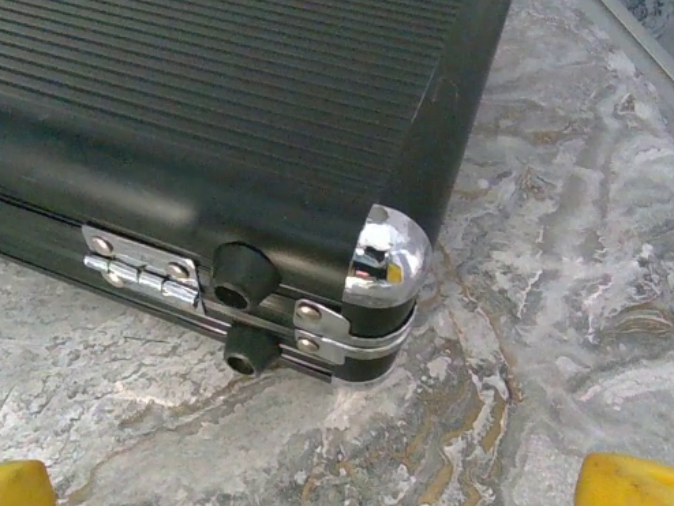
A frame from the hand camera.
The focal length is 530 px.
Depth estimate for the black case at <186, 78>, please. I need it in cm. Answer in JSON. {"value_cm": 13.7}
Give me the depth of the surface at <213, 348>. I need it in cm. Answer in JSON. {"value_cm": 16.1}
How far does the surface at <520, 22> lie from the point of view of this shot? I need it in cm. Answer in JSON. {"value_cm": 30.0}
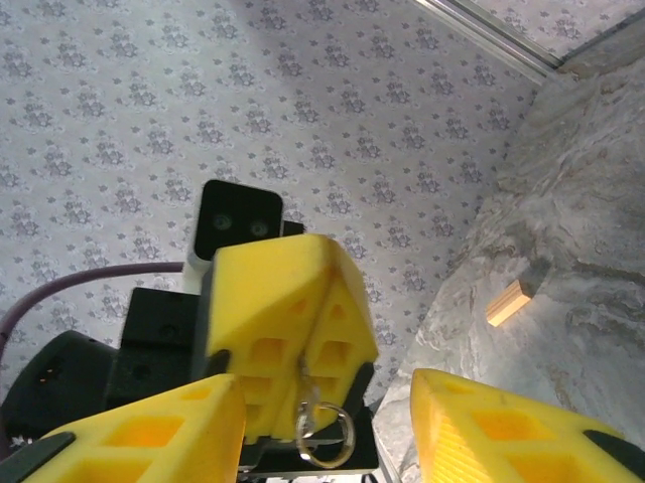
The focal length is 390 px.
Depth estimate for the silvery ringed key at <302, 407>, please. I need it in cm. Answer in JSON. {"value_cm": 11.8}
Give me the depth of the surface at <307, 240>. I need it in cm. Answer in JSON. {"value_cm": 10.5}
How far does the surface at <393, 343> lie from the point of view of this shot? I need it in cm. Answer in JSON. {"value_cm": 73.4}
